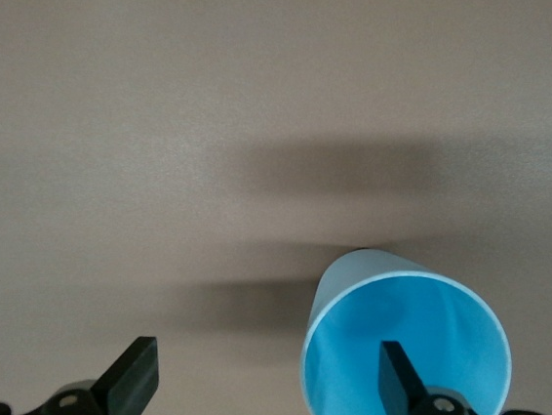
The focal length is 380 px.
Q: What's the camera depth reading for the cup at column 451, row 343, in cm? Format: JSON
A: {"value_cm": 17.1}
Q: Is the point at column 376, row 377 out past 30 centimeters from the camera? Format: JSON
A: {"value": false}
Q: distance camera the point at column 179, row 270
Report lengths in cm. Format: JSON
A: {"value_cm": 22.2}
Q: depth from camera for the point at column 348, row 182
Report lengths in cm. Format: JSON
A: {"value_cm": 21.0}
Q: depth of the point at column 6, row 383
Report lengths in cm. Format: JSON
A: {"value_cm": 23.6}
Q: Does the point at column 147, row 281 sit beyond the 10 centimeters mark from the camera? Format: JSON
A: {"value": true}
